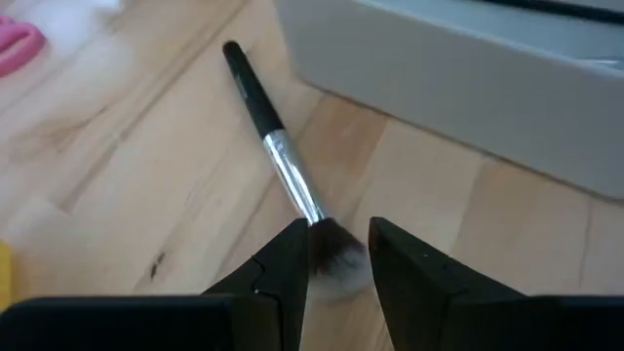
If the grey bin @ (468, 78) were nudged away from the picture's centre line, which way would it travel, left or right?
right

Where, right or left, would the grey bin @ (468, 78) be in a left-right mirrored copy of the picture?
left

